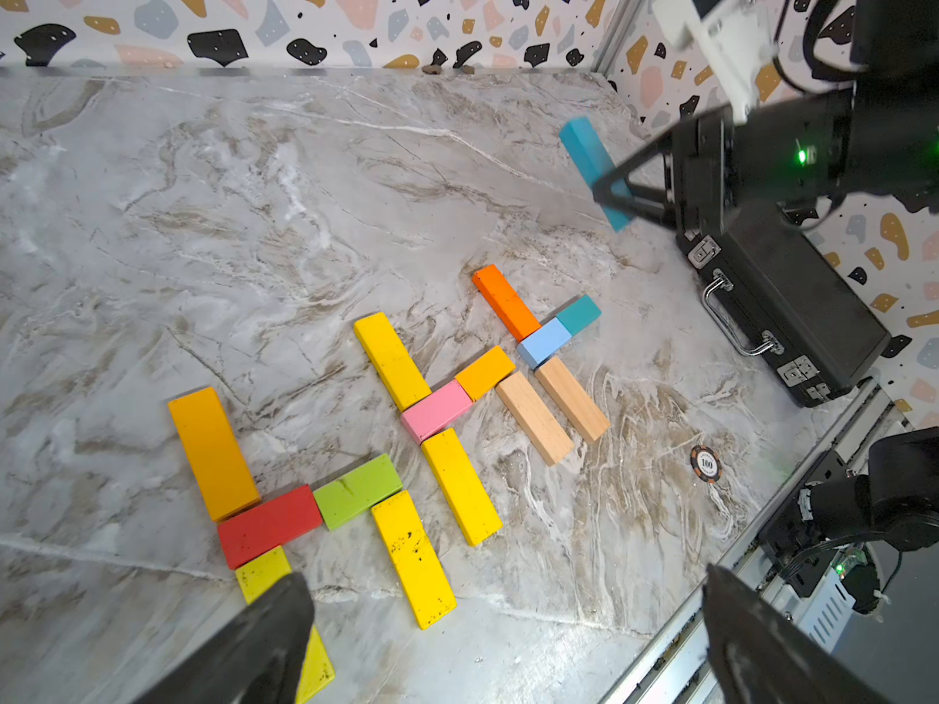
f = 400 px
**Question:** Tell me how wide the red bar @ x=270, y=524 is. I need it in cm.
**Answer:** about 3.1 cm

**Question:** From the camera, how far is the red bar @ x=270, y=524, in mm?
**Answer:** about 275 mm

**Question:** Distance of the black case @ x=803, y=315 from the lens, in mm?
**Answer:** about 523 mm

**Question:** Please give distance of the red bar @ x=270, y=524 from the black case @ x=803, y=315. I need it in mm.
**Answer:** about 633 mm

